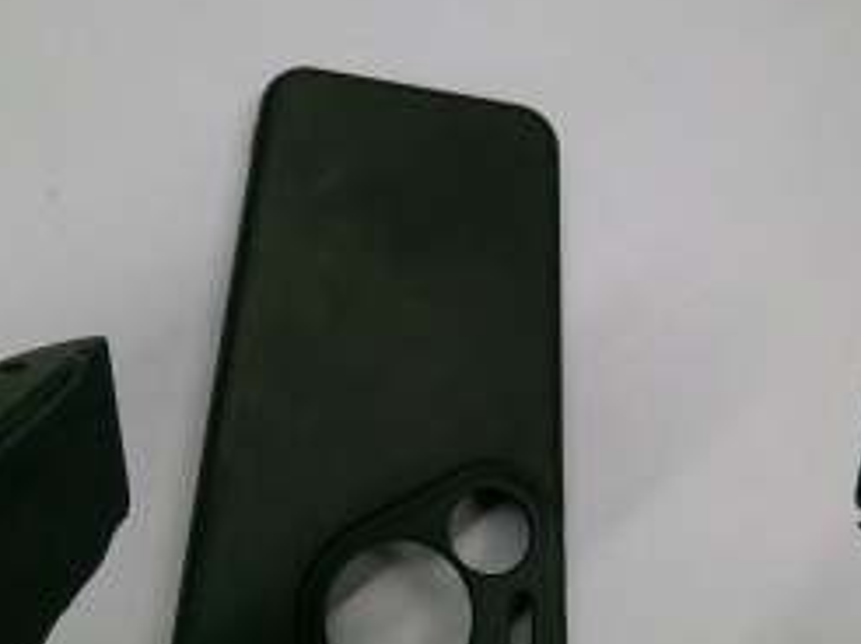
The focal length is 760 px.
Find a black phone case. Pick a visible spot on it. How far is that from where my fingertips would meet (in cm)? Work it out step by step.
Where the fingertips would meet: at (509, 414), depth ~ 11.4 cm
Black phone case: at (376, 418), depth ~ 16.3 cm
Forward = object depth - fingertip depth = 16.3 - 11.4 = 4.9 cm
Right of the fingertips ~ -2.4 cm
Down from the fingertips ~ 0.4 cm
Straight-line distance = sqrt(forward**2 + right**2 + down**2) = sqrt(4.9**2 + (-2.4)**2 + 0.4**2) = 5.5 cm
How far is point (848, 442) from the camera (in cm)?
20.0
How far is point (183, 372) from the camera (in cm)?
16.9
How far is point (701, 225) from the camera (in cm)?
21.4
